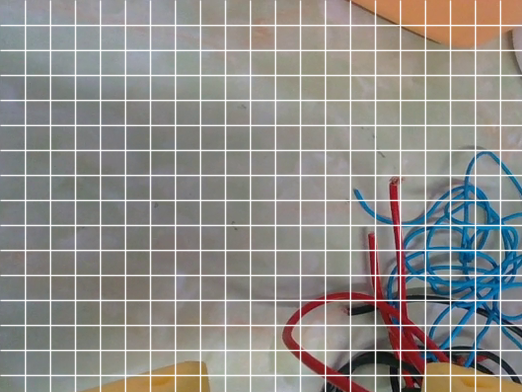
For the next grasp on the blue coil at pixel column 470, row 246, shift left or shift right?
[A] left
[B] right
B
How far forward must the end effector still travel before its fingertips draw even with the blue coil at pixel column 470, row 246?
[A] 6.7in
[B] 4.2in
B
